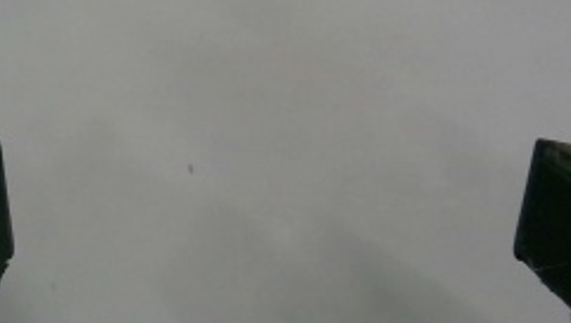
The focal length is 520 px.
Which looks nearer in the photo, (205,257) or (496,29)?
(205,257)

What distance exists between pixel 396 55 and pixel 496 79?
30mm

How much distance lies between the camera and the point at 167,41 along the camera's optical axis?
0.525ft

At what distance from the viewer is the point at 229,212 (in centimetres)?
13.7

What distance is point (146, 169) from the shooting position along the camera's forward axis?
0.14m

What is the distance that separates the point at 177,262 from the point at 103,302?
0.067 feet

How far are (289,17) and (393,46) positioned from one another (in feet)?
0.11

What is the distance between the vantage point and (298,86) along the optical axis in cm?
15.6

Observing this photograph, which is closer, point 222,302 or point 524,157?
point 222,302

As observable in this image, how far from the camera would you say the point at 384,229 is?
139mm

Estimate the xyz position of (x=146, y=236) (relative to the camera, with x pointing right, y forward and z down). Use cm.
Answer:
(-3.6, 13.2, 1.9)

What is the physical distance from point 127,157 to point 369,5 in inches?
3.67

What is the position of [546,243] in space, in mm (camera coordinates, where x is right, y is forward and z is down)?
(41, 89, 13)

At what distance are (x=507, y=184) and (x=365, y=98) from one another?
4.4cm

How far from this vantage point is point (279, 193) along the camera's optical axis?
141 mm

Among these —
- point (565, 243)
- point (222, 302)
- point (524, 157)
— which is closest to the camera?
point (565, 243)

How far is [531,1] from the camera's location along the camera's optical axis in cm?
17.8

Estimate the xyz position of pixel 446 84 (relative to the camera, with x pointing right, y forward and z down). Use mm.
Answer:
(47, 161, -23)

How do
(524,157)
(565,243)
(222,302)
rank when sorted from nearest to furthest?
(565,243) < (222,302) < (524,157)

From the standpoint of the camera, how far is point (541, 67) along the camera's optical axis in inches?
6.54

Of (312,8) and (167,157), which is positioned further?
(312,8)

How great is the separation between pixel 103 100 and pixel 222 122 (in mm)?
37

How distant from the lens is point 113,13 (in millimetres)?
163
